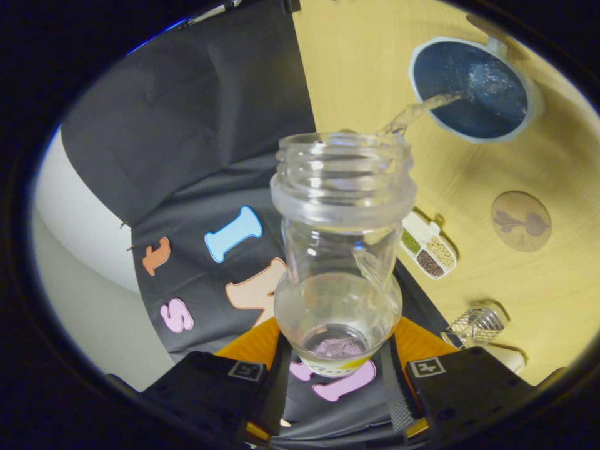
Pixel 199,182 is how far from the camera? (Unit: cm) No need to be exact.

101

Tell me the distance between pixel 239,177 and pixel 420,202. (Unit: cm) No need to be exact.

87

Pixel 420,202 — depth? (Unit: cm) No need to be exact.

35

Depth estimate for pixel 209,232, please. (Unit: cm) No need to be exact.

91

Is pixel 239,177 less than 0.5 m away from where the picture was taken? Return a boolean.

false

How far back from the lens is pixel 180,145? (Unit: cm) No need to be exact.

83

